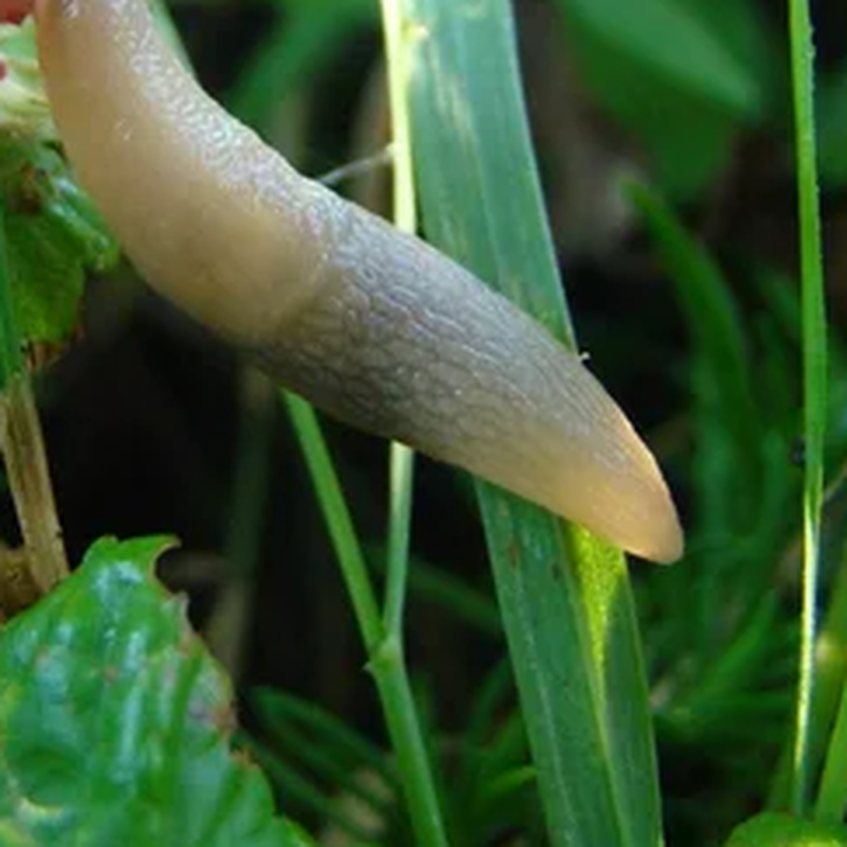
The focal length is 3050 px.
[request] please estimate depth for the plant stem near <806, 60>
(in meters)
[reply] Approximately 0.092 meters.
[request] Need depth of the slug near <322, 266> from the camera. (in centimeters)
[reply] Estimated at 9.6 centimeters.
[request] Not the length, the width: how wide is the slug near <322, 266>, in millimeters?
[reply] 6 millimeters wide.
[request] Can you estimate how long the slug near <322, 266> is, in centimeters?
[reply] Estimated 2.6 centimeters.
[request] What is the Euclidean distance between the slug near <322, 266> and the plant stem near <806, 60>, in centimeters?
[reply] Around 1.6 centimeters, point to point.
